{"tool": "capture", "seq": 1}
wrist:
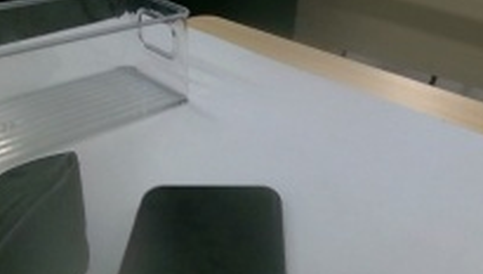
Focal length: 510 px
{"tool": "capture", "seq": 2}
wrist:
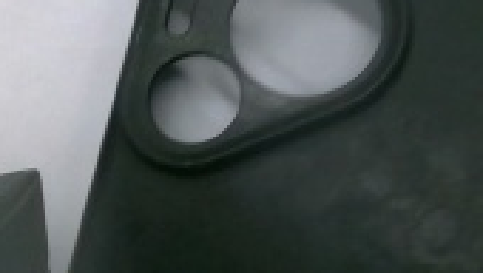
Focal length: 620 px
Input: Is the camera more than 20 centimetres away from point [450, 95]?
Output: no
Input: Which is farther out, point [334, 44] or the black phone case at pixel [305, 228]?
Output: point [334, 44]
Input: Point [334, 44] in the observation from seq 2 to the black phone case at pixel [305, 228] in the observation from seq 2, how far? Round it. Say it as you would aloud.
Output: four centimetres
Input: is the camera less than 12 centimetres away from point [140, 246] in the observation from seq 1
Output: no
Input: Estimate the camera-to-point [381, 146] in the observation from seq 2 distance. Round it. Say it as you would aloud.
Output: eleven centimetres
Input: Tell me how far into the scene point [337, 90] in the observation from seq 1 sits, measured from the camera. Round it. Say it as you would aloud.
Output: forty-three centimetres
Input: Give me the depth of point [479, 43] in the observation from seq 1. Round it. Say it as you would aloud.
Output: one hundred forty-three centimetres
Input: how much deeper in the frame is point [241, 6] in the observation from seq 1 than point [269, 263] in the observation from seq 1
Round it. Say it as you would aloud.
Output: one hundred seven centimetres
